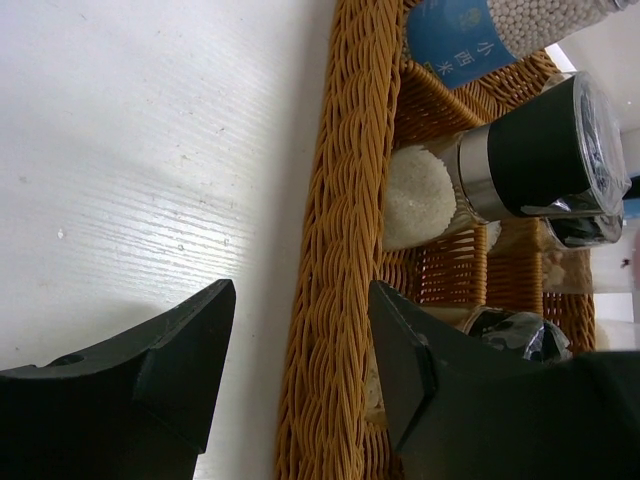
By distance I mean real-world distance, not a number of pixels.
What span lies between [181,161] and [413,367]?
0.16 meters

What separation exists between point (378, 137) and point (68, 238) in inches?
5.73

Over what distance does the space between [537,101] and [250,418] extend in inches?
7.90

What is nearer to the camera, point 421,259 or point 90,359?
point 90,359

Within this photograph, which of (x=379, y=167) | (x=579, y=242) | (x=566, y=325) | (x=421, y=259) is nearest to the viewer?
(x=379, y=167)

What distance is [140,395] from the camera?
0.07 meters

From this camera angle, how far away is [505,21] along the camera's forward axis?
7.99 inches

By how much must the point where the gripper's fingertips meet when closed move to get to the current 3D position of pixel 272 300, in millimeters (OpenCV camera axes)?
(-17, 14, 66)

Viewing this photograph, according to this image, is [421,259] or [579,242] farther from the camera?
[421,259]

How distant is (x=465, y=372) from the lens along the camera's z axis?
0.06 meters

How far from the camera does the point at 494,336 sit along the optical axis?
0.505ft

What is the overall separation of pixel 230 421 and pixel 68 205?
4.91 inches

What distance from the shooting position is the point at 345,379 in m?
0.17

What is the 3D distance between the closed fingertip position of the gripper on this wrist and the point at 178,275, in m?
0.07

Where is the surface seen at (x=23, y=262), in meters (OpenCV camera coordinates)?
(-0.112, 0.006, 0.149)

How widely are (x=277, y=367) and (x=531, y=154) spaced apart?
0.526 feet

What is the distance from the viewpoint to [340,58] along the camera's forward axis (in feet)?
0.81

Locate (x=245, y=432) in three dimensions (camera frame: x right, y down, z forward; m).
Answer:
(-0.034, 0.095, 0.196)

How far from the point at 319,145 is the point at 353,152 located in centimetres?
3.5

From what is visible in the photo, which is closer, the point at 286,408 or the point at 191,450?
the point at 191,450

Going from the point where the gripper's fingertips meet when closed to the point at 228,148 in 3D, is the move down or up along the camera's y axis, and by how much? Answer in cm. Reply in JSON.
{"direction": "up", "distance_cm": 6.9}

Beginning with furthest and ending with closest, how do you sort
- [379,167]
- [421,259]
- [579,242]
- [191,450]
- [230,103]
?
[421,259] > [579,242] > [230,103] > [379,167] > [191,450]

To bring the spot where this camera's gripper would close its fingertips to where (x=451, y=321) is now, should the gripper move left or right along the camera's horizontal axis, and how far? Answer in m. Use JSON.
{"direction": "right", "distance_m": 0.066}

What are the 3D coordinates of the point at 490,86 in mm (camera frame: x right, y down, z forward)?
(174, -156, 378)

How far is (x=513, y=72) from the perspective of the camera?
1.191 feet

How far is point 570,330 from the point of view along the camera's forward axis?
1.143 ft

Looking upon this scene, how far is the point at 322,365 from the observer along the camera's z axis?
187mm
